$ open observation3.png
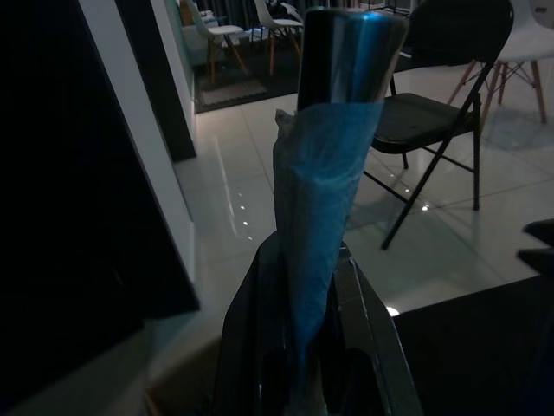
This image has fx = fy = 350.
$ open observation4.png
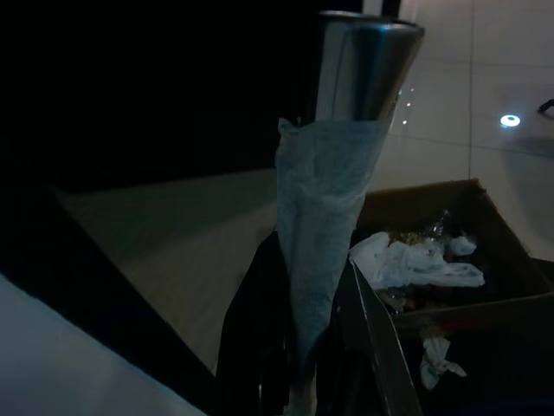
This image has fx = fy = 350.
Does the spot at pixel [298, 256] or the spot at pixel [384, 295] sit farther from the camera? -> The spot at pixel [384, 295].
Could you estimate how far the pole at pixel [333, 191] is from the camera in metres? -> 0.059 m.
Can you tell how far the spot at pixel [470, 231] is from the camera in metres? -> 0.855 m.
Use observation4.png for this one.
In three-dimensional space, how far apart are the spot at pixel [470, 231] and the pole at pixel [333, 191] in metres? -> 0.929 m.
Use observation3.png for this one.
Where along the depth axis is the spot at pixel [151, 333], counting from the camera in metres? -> 1.052 m.
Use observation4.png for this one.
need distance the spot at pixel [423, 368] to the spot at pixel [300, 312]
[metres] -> 0.808 m.
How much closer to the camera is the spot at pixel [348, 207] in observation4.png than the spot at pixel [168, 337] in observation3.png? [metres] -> 0.970 m.
